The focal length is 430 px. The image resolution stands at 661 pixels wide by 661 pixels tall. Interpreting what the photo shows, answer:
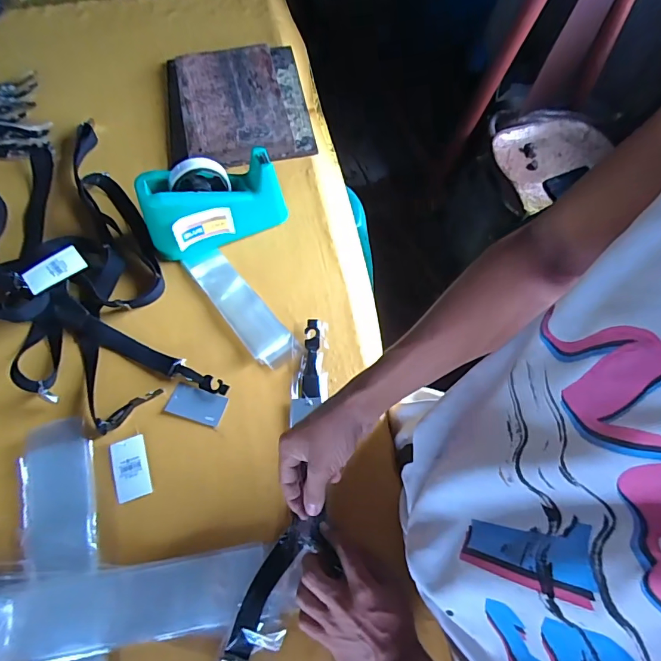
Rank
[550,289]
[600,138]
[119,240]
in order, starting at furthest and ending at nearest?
[600,138] > [119,240] > [550,289]

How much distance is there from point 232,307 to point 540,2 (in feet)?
3.329

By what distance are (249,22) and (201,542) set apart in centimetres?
99.7

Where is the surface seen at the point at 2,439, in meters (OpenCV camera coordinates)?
(-0.403, 0.134, 0.529)

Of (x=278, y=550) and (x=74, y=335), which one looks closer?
(x=278, y=550)

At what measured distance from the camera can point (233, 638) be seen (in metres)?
0.429

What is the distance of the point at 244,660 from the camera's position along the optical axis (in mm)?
430

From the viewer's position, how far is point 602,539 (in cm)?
20.9

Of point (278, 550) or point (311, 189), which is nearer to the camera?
point (278, 550)

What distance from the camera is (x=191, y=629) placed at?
44.1 cm

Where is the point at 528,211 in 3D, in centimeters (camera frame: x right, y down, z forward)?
(51.1, -30.6, 110.8)

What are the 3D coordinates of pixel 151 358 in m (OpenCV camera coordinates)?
(-0.238, 0.038, 0.572)

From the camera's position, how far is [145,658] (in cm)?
42.9

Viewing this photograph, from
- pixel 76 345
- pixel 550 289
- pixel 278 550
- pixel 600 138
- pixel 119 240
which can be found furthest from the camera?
pixel 600 138

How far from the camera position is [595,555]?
0.206m

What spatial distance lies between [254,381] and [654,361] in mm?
454

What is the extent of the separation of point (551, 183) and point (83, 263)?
1.095 metres

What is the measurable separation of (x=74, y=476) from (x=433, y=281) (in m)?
1.406

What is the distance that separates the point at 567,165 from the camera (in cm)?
114.5

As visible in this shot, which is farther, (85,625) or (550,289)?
(85,625)

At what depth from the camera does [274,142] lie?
28.21 inches

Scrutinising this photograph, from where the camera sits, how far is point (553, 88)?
120.7 centimetres

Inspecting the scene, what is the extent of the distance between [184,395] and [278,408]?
0.123 m
